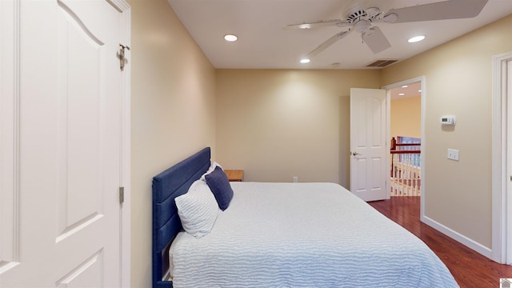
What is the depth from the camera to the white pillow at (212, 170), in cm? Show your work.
Opposite edges: (199, 179), (222, 166)
Physical span across the view: about 28.8 cm
Span in pixels = sqrt((222 - 199)^2 + (179 - 166)^2) = 26 px
Focal length: about 210 px
Depth = focal length * physical span / span in pixels = 210 * 28.8 / 26 = 232.6 cm
